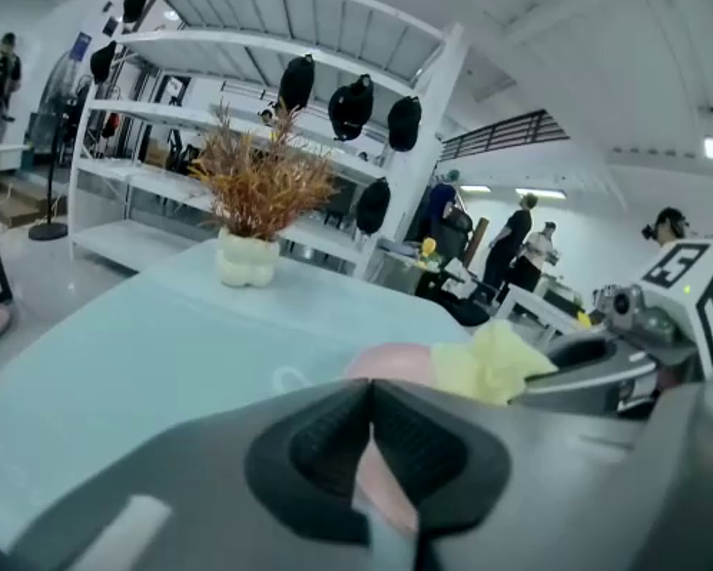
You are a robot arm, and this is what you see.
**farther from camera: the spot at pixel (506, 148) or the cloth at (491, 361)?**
the spot at pixel (506, 148)

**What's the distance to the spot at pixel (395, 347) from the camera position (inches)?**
That's 10.8 in.

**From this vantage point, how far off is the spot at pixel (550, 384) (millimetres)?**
Maybe 106 mm.

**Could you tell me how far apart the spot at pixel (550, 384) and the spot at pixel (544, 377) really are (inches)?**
0.5 in or so.

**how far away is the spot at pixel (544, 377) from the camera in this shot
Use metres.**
0.117 m, roughly.

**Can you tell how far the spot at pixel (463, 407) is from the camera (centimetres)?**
6.7 cm or so.

